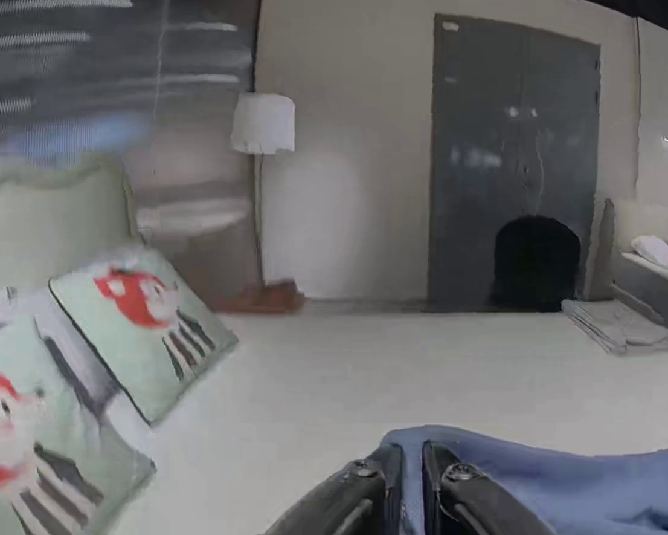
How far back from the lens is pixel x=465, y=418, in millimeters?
607 millimeters
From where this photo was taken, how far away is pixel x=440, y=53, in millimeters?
2243 millimeters
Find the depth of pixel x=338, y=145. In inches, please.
100 inches
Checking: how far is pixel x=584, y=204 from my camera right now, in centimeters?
232 centimeters
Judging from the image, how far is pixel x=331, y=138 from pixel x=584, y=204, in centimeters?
215 centimeters
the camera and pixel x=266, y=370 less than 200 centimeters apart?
yes
